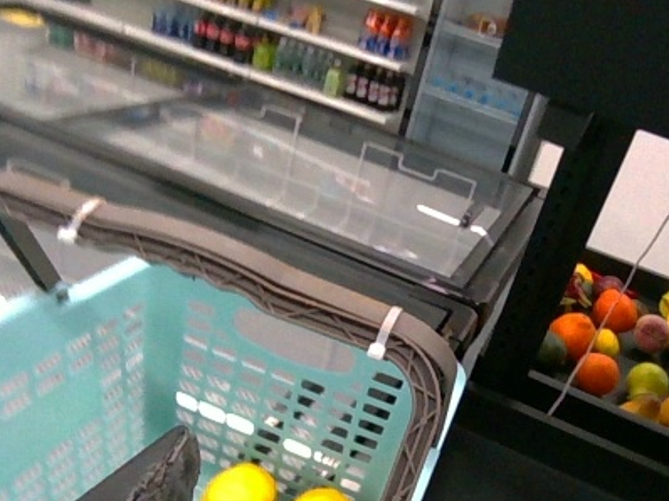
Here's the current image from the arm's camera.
Input: Give me the depth of the turquoise basket at (68, 392).
Options: 47cm | 28cm
Output: 47cm
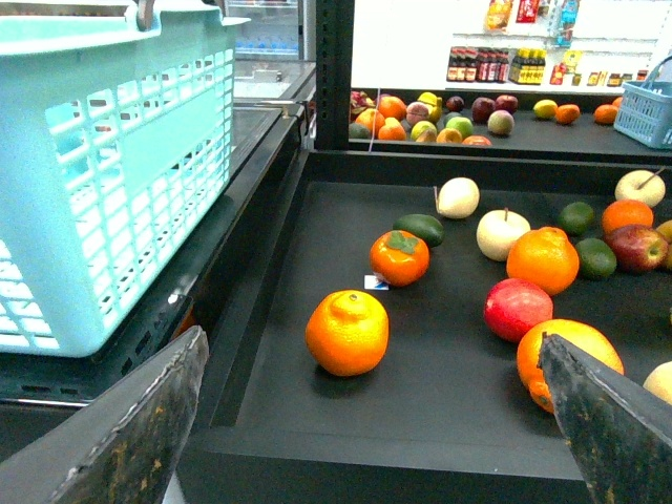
Input: Give me the depth of the knobbly orange.
Options: 47cm | 30cm
Output: 47cm
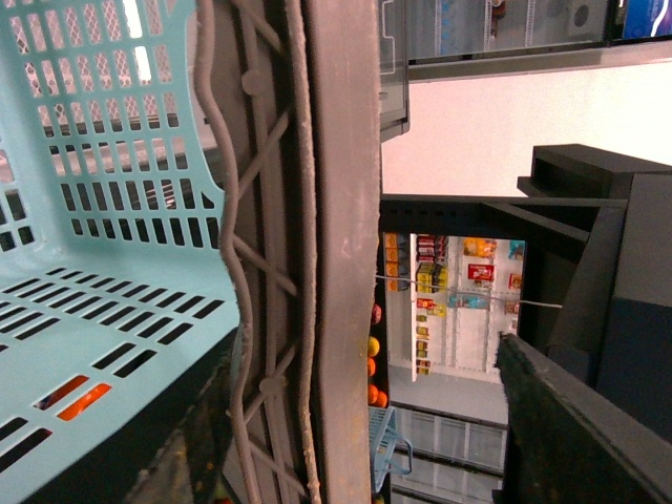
Input: Give me the depth of the pale turquoise basket at (106, 264).
Options: 32cm | 8cm | 20cm | 13cm
Output: 32cm
